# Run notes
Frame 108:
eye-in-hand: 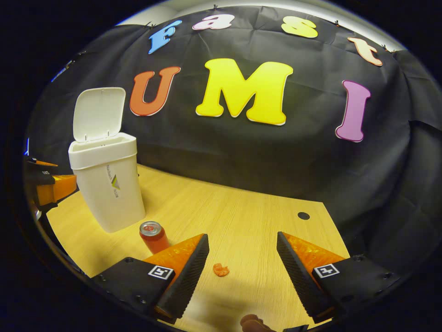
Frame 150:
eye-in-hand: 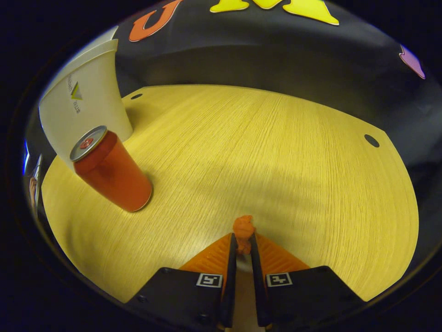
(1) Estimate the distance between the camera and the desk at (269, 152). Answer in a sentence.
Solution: From the lens, the desk at (269, 152) is about 8.5 in away.
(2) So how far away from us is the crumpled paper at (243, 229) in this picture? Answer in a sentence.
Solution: Seen from the camera, the crumpled paper at (243, 229) lies at a depth of 5.3 in.
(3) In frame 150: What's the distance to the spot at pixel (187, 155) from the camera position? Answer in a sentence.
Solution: Seen from the camera, the spot at pixel (187, 155) lies at a depth of 8.8 in.
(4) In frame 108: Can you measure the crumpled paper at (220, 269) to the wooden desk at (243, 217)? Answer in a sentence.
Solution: The wooden desk at (243, 217) lies at a distance from the crumpled paper at (220, 269) of about 9.5 in.
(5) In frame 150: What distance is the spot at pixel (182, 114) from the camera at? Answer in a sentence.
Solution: From where the picture was taken, the spot at pixel (182, 114) is about 12.3 in away.
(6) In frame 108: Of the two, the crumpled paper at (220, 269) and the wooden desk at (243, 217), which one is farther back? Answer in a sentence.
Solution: Seen from the camera, of the crumpled paper at (220, 269) and the wooden desk at (243, 217) the further one is the wooden desk.
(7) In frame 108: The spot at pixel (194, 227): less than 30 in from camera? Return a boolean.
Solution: true
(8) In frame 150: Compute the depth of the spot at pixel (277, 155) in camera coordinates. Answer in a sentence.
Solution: The camera is separated from the spot at pixel (277, 155) by 8.3 in.
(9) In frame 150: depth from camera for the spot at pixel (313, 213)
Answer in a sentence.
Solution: The range from the camera to the spot at pixel (313, 213) is 5.6 in.
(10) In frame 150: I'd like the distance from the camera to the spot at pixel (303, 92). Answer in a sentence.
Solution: The spot at pixel (303, 92) is at a depth of 13.4 in.
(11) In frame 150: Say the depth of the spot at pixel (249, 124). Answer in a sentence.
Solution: Looking through the camera, the spot at pixel (249, 124) is about 10.5 in away.
